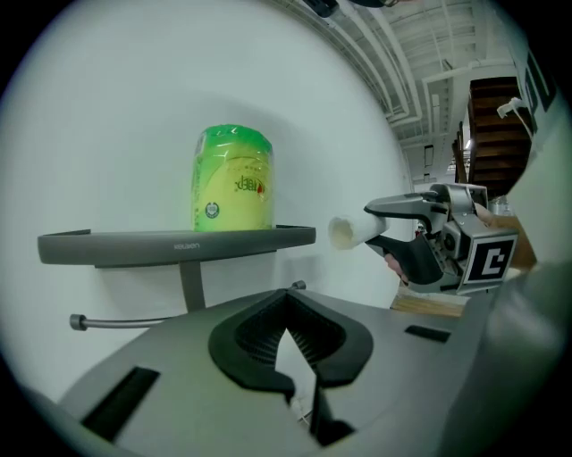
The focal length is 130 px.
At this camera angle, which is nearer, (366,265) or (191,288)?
(191,288)

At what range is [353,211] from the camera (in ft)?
1.361

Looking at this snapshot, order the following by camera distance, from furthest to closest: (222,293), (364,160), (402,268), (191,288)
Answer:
(364,160)
(222,293)
(402,268)
(191,288)

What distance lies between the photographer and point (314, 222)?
0.301 meters

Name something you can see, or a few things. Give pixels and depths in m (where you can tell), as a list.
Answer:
- bare holder bar (126, 320)
- shelf (135, 244)
- new roll (233, 179): 0.108 m

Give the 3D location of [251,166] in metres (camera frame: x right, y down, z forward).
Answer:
(-0.031, -0.056, 0.116)

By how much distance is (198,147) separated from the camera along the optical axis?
108 millimetres

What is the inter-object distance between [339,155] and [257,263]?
37.7cm

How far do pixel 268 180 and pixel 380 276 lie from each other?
2.736 ft

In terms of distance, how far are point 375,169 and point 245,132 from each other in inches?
28.53

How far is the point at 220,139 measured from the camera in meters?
0.103

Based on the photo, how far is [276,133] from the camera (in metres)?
0.233

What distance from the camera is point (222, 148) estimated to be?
103mm

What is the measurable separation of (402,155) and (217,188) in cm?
288.1

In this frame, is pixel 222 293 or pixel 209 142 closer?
pixel 209 142

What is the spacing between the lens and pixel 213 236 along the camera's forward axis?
0.094 metres

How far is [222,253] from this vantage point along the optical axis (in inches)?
3.88

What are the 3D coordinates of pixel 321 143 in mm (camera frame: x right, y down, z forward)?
(94, -219, 315)
